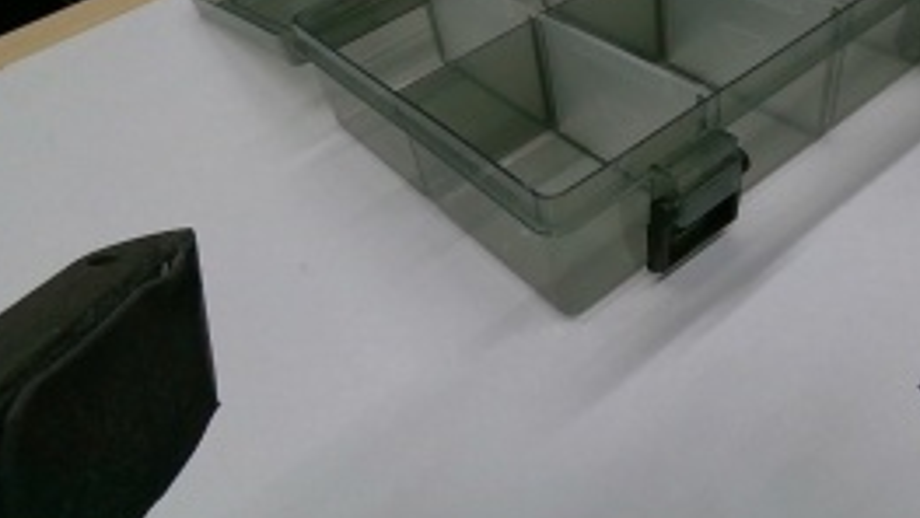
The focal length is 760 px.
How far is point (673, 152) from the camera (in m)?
0.171
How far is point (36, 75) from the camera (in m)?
0.333
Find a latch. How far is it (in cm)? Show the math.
Location: (697, 180)
Opposite edges: (648, 230), (747, 159)
Apparent span = sqrt((747 - 648)^2 + (230 - 159)^2) = 122 px
Actual span: about 2.9 cm
Distance = focal length * actual span / apparent span = 760 * 2.9 / 122 = 18.1 cm
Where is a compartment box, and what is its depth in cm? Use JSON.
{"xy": [610, 12], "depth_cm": 22.8}
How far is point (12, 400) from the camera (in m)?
0.061
